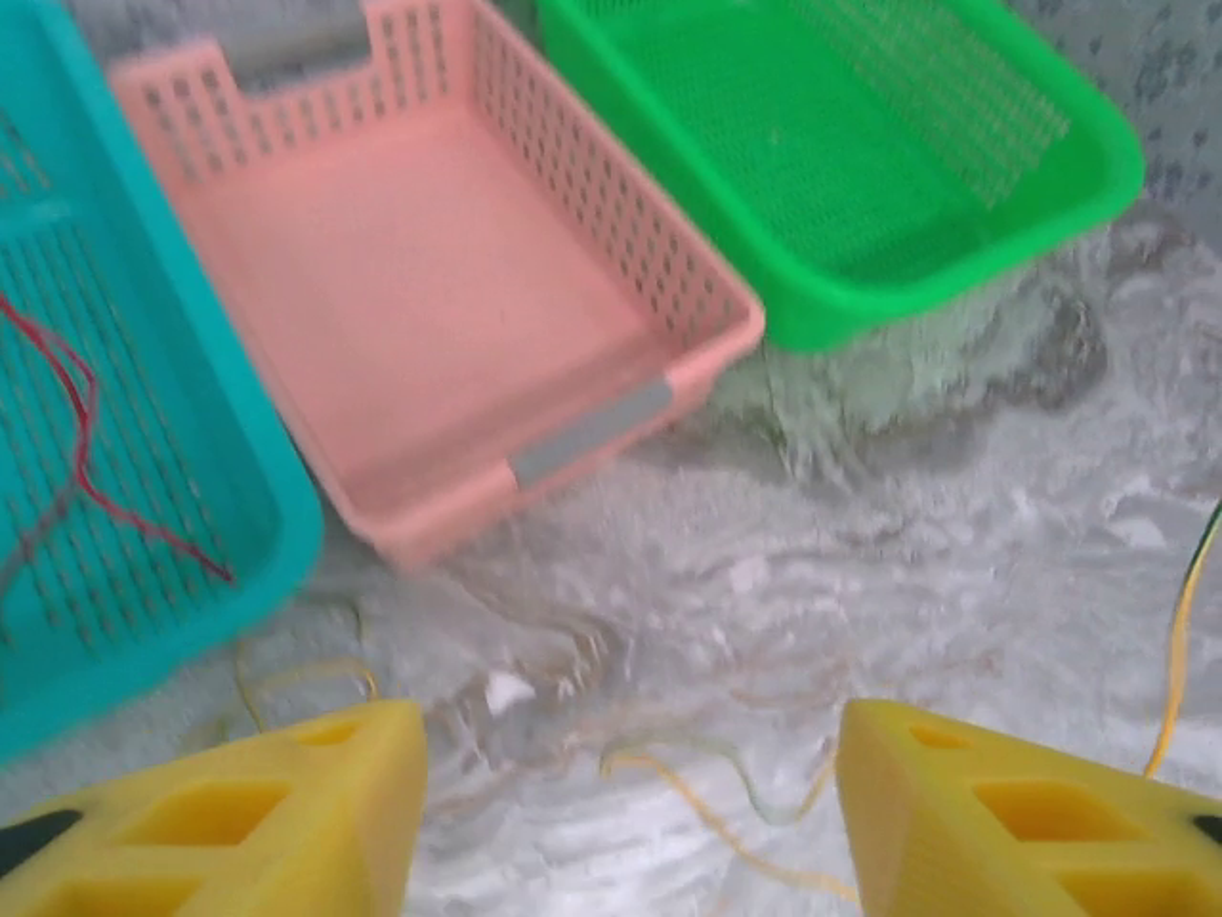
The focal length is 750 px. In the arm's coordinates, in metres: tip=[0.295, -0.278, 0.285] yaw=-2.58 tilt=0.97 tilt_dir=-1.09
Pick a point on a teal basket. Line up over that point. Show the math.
Teal basket: at (104, 610)
Spot straight below the gripper: (556, 842)
Gap right in the picture ≈ -0.206 m
Gap up in the picture ≈ 0.088 m
Picture right, in the arm's axes = (cos(yaw), sin(yaw)) = (cos(-2.58), sin(-2.58)) = (-0.846, -0.533)
Picture up, in the arm's axes = (-sin(yaw), cos(yaw)) = (0.533, -0.846)
Move = gap right × picture right + gap up × picture up = -0.206 × (-0.846, -0.533) + 0.088 × (0.533, -0.846) = (0.221, 0.035) m
Target = tip + move = (0.295, -0.278) + (0.221, 0.035) = (0.516, -0.243) m
Distance to move = √(0.221² + 0.035²) = 0.224 m
Lined up before the move (within 0.02 m)? 0.224 ≥ 0.02, so no
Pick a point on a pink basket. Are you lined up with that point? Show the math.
Pink basket: at (472, 304)
Spot straight below the gripper: (556, 842)
Gap right in the picture ≈ -0.062 m
Gap up in the picture ≈ 0.274 m
Picture right, in the arm's axes = (cos(yaw), sin(yaw)) = (cos(-2.58), sin(-2.58)) = (-0.846, -0.533)
Picture up, in the arm's axes = (-sin(yaw), cos(yaw)) = (0.533, -0.846)
Move = gap right × picture right + gap up × picture up = -0.062 × (-0.846, -0.533) + 0.274 × (0.533, -0.846) = (0.198, -0.199) m
Target = tip + move = (0.295, -0.278) + (0.198, -0.199) = (0.493, -0.477) m
Distance to move = √(0.198² + (-0.199)²) = 0.281 m
Lined up (within 0.02 m)? 0.281 ≥ 0.02, so no
